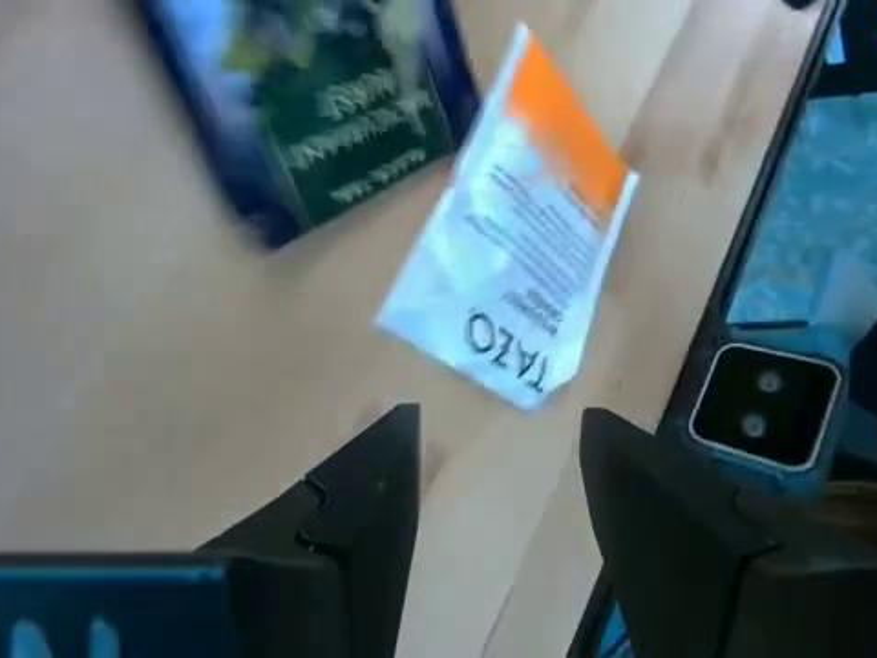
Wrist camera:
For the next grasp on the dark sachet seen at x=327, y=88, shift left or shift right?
It's left for the dark sachet seen at x=327, y=88.
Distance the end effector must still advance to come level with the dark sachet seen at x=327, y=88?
Something like 20 mm.
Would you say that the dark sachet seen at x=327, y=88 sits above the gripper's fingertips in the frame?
Yes.
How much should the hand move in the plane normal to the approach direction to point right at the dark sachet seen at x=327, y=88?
Shift 34 mm to the left and 61 mm up.
